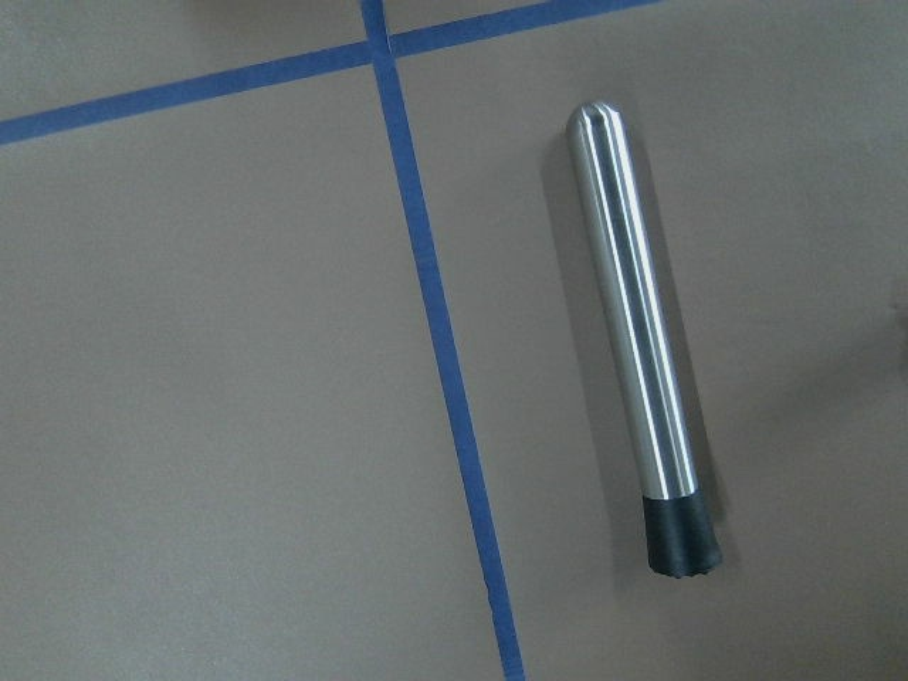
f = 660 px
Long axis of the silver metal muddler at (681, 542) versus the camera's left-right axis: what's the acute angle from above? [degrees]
around 77 deg
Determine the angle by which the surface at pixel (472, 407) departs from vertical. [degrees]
around 90 deg
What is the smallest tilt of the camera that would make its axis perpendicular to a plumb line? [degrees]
around 84 deg
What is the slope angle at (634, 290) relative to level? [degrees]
around 2 deg
